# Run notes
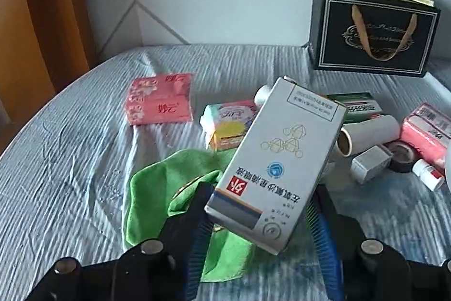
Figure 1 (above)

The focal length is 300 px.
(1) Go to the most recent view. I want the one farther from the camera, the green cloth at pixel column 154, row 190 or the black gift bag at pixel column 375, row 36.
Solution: The black gift bag.
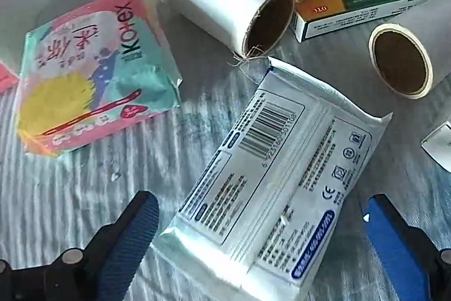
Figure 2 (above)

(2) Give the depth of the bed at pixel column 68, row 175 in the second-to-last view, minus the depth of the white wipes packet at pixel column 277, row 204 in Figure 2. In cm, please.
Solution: 27 cm.
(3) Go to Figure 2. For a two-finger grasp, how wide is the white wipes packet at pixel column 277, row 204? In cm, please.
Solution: 6 cm.
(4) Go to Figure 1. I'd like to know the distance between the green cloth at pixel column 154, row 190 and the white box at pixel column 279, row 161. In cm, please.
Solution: 31 cm.
